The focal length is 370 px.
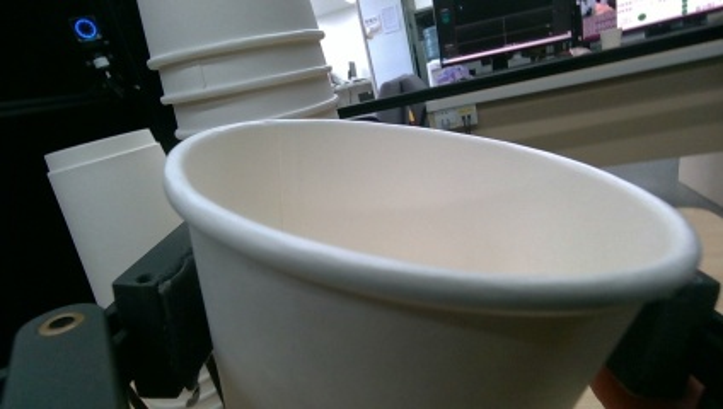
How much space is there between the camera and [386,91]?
11.275 feet

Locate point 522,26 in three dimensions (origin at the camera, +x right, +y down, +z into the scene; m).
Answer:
(0.742, -0.813, 1.685)

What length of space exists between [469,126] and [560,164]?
153.4 cm

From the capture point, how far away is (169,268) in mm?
65

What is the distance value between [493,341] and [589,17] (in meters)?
2.08

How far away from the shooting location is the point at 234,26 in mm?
153

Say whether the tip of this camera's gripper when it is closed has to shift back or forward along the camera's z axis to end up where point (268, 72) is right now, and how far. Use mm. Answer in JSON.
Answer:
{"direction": "forward", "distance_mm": 47}

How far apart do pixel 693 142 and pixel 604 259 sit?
181.8cm

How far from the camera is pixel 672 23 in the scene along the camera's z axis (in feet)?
5.09

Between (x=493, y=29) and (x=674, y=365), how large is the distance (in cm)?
191.1

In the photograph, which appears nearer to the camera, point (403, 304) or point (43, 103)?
point (403, 304)

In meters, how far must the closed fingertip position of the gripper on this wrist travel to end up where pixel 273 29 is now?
0.10

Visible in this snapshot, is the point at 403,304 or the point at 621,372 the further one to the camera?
the point at 621,372

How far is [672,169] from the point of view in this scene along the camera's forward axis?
6.797 ft

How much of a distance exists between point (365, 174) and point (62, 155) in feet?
0.66

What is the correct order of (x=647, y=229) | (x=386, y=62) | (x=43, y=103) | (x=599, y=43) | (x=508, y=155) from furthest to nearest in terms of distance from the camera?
(x=386, y=62) > (x=599, y=43) > (x=43, y=103) > (x=508, y=155) > (x=647, y=229)

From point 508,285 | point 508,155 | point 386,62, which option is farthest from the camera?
point 386,62

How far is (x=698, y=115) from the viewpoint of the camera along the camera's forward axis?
1359 mm

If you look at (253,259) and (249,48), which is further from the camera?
(249,48)

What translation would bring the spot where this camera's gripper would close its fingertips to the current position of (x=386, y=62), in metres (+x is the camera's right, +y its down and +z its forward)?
(0.317, -1.794, 4.552)

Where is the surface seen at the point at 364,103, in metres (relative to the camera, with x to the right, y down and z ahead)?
(0.012, -0.334, 1.228)

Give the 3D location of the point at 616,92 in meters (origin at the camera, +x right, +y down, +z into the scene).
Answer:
(0.966, -0.420, 1.388)

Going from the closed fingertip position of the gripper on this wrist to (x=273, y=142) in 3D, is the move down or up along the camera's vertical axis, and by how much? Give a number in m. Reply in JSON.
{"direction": "up", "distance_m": 0.022}

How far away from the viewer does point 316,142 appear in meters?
0.10

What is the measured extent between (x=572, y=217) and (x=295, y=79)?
126 mm

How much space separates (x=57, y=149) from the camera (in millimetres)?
1072

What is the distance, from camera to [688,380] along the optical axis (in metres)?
0.07
